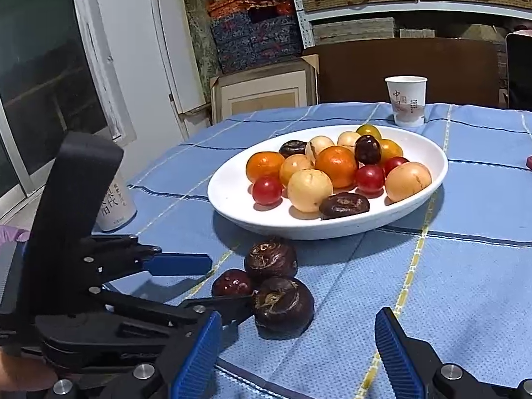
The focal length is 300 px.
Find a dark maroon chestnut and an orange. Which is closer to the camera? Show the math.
Dark maroon chestnut: at (283, 301), depth ≈ 18.3 cm
Orange: at (336, 161), depth ≈ 28.8 cm
Depths: 18.3 < 28.8
Closer: dark maroon chestnut
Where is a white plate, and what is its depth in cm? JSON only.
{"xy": [323, 229], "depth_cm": 21.4}
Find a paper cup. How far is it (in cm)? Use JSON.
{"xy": [407, 89], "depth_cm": 42.1}
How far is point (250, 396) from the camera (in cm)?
15.5
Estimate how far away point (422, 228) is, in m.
0.246
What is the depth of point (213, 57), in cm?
151.3
